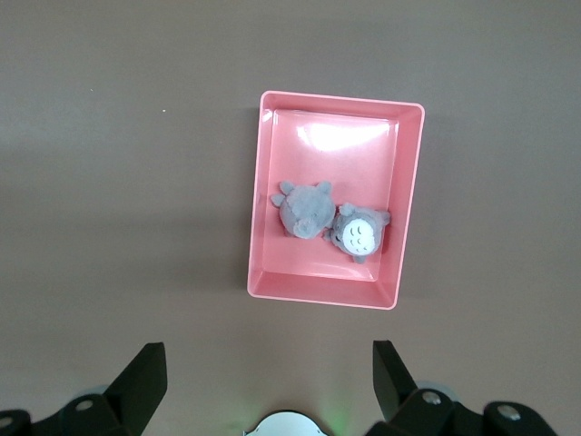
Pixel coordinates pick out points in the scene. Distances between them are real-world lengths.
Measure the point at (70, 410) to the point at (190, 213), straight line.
I get 56.3 cm.

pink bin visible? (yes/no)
yes

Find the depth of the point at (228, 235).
Somewhere near 65.1 cm.

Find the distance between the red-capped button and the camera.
No red-capped button in view, so I can't say.

